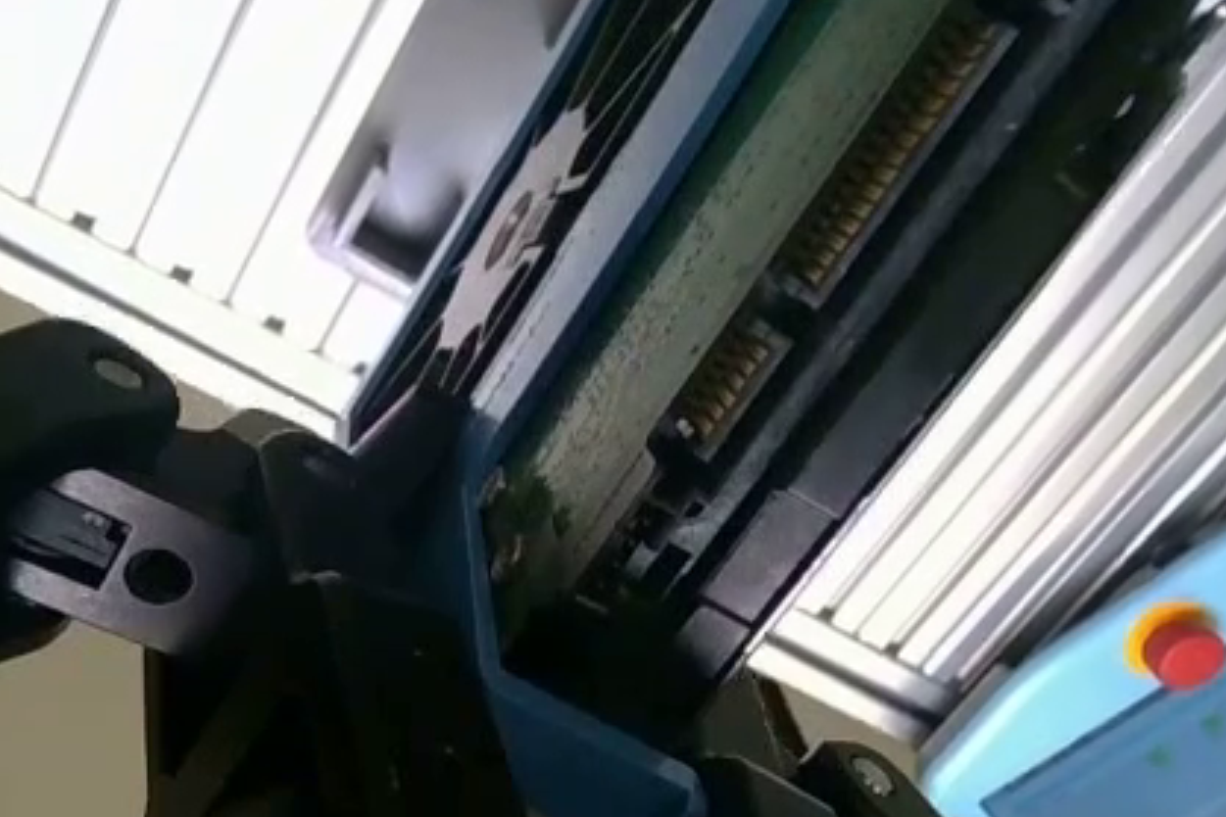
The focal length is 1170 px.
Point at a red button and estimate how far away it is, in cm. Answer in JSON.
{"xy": [1186, 653], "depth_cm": 47.4}
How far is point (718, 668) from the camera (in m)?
0.117
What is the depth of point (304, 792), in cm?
8.7
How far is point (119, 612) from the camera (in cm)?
10.9
